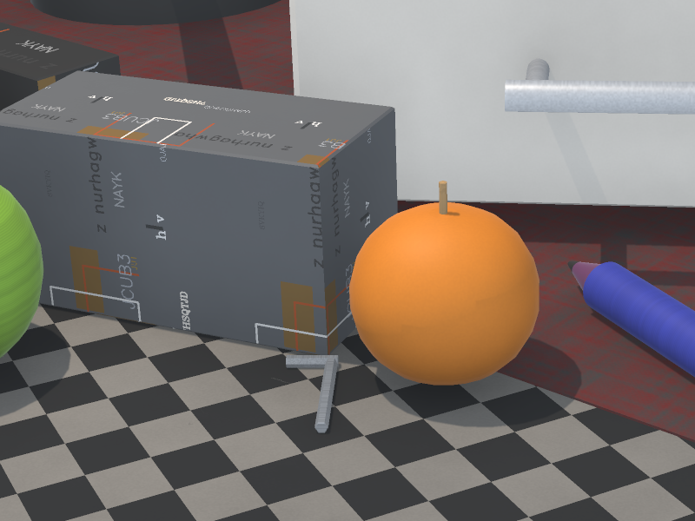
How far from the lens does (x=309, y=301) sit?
20.10 inches

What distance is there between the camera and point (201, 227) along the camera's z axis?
0.517 m

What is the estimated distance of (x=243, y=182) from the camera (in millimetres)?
503

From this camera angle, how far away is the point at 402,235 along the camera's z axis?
1.565 feet

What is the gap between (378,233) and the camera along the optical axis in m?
0.487

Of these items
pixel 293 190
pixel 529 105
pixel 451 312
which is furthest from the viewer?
pixel 529 105

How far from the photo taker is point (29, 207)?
1.791ft

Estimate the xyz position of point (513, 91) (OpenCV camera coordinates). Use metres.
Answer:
(0.057, -0.057, 0.534)

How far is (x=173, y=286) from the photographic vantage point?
53.2cm

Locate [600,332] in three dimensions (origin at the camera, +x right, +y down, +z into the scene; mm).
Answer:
(85, 24, 527)

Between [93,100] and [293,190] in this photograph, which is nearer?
[293,190]

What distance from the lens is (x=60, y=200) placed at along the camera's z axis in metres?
0.539

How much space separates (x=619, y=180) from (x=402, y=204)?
0.316 feet

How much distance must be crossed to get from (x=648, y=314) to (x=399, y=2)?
0.482 feet

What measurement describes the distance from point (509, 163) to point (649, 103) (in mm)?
70

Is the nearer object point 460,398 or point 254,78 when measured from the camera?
point 460,398

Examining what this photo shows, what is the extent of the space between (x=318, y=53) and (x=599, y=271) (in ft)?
0.434

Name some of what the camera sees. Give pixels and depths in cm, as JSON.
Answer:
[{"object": "hex key", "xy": [327, 383], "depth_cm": 49.6}]
